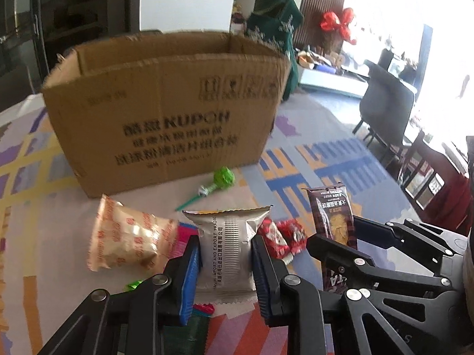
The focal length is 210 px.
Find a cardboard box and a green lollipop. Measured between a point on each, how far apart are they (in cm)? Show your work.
Cardboard box: pixel (140, 111), depth ≈ 15.7 cm
Green lollipop: pixel (223, 178), depth ≈ 23.4 cm
Difference across the image ≈ 8.8 cm
Depth difference = 23.4 − 15.7 = 7.7 cm
Distance = √(difference across the image² + depth difference²) = √(8.8² + 7.7²) = 11.7 cm
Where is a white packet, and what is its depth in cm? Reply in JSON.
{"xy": [227, 232], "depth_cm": 10.5}
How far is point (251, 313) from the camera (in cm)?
16.5
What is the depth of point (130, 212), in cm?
16.9
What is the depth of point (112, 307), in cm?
6.3
